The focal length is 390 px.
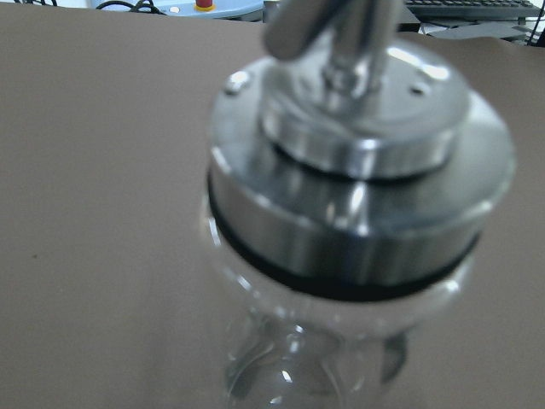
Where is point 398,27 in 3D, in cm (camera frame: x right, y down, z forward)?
(18.6, -26.0, 57.8)

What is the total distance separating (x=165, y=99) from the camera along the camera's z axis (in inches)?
13.81

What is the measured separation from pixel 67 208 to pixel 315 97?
21.9 cm

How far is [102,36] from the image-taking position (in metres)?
0.42

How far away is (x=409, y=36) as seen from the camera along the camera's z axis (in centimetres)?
47.0

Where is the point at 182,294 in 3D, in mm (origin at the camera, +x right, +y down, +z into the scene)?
(-51, 51, 224)

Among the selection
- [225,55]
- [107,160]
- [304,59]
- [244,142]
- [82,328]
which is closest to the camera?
[304,59]

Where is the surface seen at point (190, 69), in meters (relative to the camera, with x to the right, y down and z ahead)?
(-0.080, -0.132, 0.387)

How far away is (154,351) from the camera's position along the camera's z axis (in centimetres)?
20.1

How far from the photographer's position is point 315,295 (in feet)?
0.44

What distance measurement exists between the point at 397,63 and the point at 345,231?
1.96 inches

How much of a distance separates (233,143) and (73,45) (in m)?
0.38

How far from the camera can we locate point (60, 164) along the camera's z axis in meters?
0.29

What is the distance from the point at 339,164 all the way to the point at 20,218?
23.4 centimetres

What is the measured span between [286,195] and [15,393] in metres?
0.17

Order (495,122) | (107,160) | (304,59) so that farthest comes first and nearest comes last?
(495,122), (107,160), (304,59)

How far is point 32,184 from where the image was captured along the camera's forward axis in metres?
0.27

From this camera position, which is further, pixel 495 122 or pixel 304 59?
pixel 495 122

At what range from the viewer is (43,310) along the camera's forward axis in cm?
21.2

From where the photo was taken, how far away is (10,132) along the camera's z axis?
307mm

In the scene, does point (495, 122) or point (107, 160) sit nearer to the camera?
point (107, 160)

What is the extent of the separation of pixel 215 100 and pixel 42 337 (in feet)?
0.75
